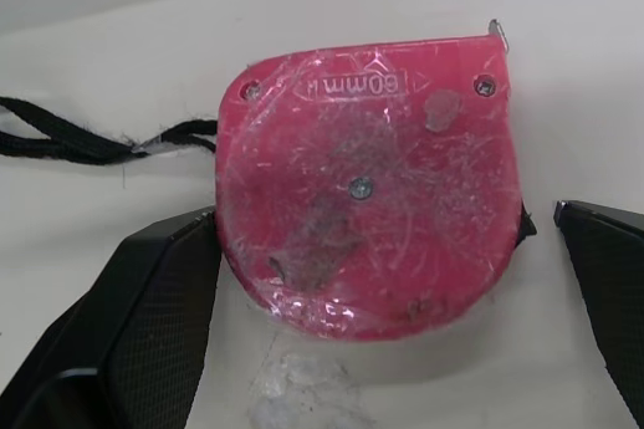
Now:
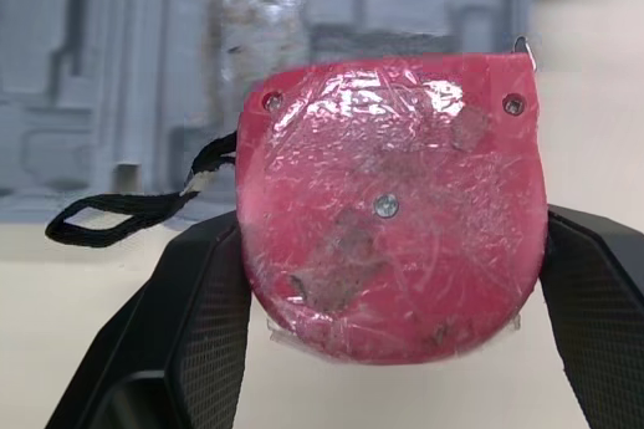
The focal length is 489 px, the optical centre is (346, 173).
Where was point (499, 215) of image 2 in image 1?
moved
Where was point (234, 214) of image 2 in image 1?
on the gripper
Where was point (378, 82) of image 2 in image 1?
moved
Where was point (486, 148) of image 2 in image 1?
moved
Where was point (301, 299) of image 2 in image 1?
moved
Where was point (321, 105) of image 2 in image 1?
moved
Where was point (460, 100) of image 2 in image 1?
moved
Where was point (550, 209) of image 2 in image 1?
on the gripper
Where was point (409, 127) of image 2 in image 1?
moved
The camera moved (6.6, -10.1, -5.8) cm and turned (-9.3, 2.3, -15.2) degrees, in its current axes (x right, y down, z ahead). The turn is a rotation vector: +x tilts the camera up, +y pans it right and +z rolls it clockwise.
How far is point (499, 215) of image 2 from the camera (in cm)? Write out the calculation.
Match in image 1: it moved, so can't triangulate
Estimated depth: about 8.7 cm
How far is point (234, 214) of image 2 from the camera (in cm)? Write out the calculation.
Match in image 1: it moves with the camera, so can't triangulate
Estimated depth: about 9.6 cm
